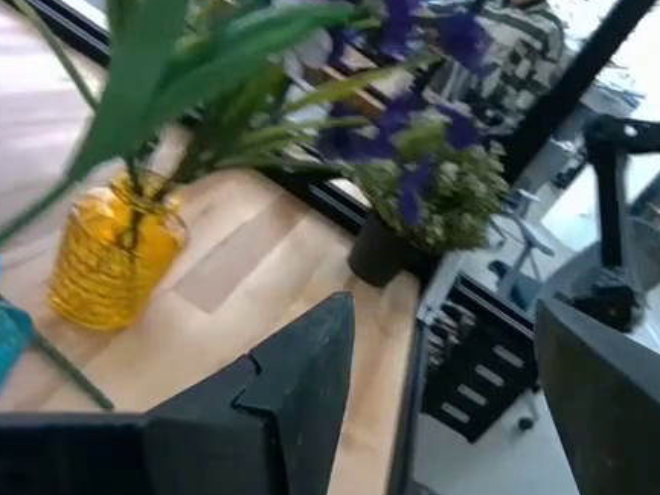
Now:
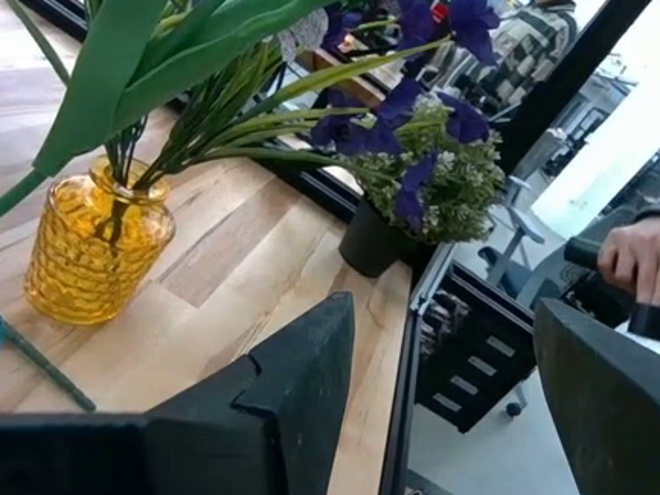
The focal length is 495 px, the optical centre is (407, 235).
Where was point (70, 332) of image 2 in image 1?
[91, 337]
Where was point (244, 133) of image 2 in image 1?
[253, 144]
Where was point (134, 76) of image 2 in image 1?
[155, 93]
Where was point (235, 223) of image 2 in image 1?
[246, 234]
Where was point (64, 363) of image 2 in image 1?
[85, 365]
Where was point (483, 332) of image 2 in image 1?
[489, 341]
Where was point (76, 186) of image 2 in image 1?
[98, 198]
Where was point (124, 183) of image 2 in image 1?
[141, 194]
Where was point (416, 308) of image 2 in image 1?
[423, 317]
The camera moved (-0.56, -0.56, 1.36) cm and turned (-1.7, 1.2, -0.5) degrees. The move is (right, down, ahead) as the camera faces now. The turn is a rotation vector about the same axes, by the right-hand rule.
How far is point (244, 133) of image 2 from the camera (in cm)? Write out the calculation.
Same point in image 1: (253, 144)
Lens distortion: small
Without the rotation = (253, 144) rotated by (1.7, -1.2, 0.5) degrees = (241, 127)
Shift in y = 127 - 133 = -6 px, too small to triangulate
Estimated depth: about 24.6 cm
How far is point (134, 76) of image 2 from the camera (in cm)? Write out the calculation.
Same point in image 1: (155, 93)
Lens distortion: small
Without the rotation = (155, 93) rotated by (1.7, -1.2, 0.5) degrees = (141, 73)
Shift in x = 141 - 134 = 7 px, too small to triangulate
Estimated depth: about 14.7 cm
